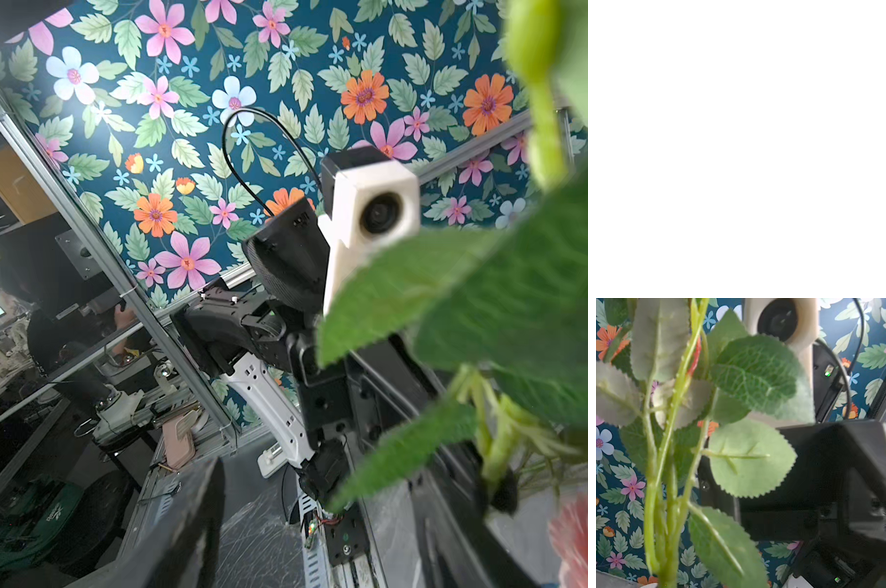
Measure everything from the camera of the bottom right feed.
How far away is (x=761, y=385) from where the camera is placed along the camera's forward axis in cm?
8.6

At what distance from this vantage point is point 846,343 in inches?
25.26

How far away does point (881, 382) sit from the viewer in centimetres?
67.7

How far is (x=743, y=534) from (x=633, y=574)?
0.752 m

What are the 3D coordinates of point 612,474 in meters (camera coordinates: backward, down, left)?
(-0.593, 0.080, 0.353)

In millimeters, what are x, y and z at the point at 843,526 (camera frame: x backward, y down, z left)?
(-152, 45, -55)

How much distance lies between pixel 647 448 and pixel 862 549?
0.111 m

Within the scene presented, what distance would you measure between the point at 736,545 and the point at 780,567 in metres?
0.735

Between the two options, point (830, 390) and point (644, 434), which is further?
point (830, 390)

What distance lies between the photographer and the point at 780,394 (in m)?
0.086

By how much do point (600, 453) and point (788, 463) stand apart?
61.8 cm

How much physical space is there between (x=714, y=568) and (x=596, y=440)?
61.5 centimetres

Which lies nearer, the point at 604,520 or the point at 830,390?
the point at 830,390

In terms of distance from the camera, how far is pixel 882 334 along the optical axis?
65.4cm

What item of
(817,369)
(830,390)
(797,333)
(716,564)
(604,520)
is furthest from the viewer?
(604,520)

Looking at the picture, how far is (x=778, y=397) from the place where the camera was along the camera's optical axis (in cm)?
8.6

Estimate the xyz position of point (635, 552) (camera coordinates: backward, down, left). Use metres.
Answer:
(-0.648, 0.314, 0.316)

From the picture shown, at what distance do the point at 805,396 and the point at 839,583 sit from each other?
0.444m

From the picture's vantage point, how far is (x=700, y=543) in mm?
82

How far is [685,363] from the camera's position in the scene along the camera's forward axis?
0.083m

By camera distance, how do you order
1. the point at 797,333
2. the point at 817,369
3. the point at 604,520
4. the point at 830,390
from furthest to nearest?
the point at 604,520 → the point at 830,390 → the point at 817,369 → the point at 797,333

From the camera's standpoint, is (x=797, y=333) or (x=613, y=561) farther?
(x=613, y=561)

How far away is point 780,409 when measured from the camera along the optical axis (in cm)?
8.5
